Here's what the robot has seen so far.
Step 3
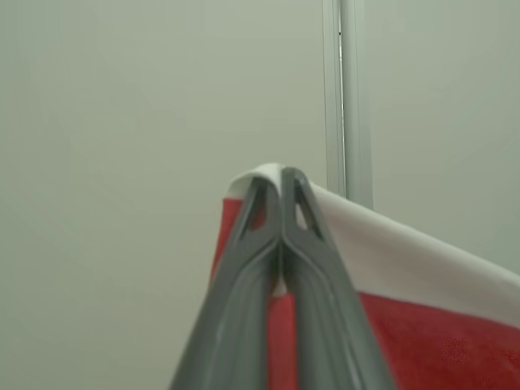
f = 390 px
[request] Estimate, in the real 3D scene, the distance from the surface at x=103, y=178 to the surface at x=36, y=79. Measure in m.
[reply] 0.146
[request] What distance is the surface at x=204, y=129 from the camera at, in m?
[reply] 0.529
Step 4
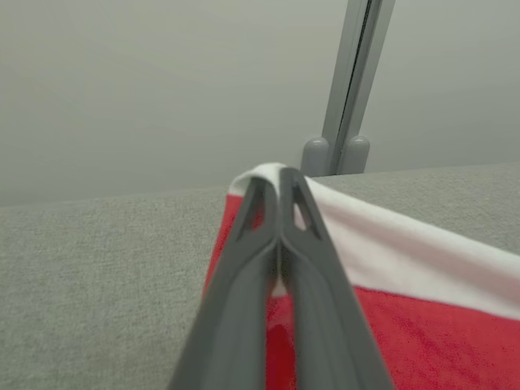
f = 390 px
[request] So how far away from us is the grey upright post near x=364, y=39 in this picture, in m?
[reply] 0.498
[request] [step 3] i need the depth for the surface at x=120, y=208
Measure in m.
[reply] 0.493
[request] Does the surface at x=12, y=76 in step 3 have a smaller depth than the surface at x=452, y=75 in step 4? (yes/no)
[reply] yes
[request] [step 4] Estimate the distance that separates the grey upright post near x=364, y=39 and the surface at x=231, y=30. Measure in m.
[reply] 0.179
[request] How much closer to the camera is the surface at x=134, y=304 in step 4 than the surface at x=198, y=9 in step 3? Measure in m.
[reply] 0.352
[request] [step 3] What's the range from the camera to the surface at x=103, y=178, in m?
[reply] 0.491
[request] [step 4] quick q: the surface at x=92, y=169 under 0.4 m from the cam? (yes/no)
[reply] no
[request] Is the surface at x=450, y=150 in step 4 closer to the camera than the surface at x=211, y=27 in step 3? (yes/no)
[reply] no
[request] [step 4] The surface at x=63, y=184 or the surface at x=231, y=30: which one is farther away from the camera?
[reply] surface at x=63, y=184
